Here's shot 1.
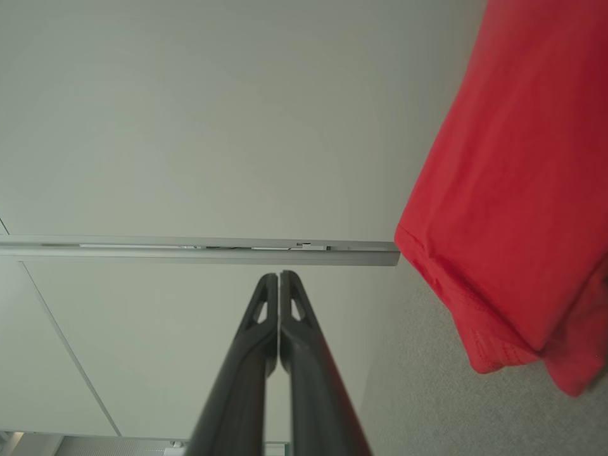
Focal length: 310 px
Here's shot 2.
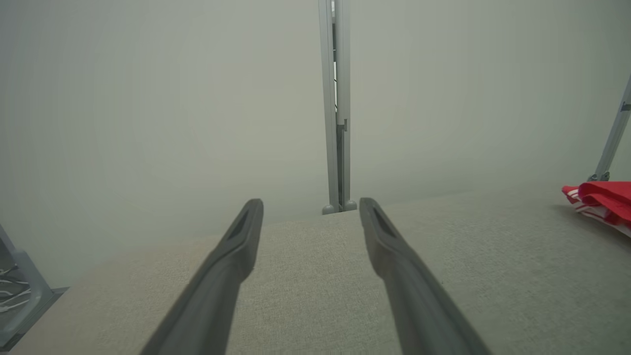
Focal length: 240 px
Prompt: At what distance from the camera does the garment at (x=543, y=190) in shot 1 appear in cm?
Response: I'd estimate 14.0 cm.

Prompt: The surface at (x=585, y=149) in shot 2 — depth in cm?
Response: That's 85.4 cm.

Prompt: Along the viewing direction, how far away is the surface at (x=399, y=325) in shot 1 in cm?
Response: I'd say 41.6 cm.

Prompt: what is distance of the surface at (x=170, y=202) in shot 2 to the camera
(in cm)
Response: About 70.8 cm from the camera.

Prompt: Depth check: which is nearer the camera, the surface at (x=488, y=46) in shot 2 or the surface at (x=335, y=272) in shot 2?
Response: The surface at (x=335, y=272) in shot 2 is nearer.

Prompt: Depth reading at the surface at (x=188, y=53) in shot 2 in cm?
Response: Its depth is about 57.4 cm.

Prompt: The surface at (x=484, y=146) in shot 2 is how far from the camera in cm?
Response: 79.6 cm.

